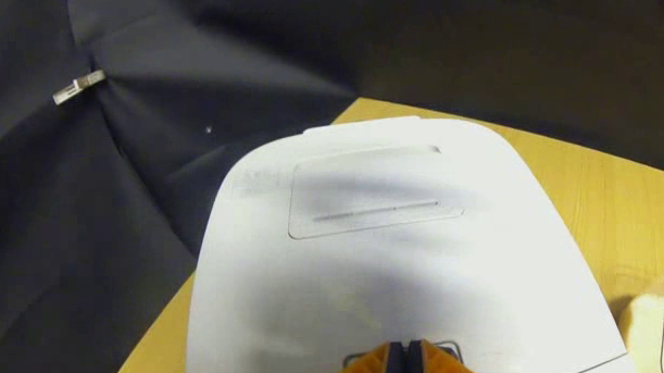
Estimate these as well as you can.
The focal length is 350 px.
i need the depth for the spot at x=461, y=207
20.1 cm
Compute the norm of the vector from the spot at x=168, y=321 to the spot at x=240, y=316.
29.5 cm
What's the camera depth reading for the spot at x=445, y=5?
36.9 cm
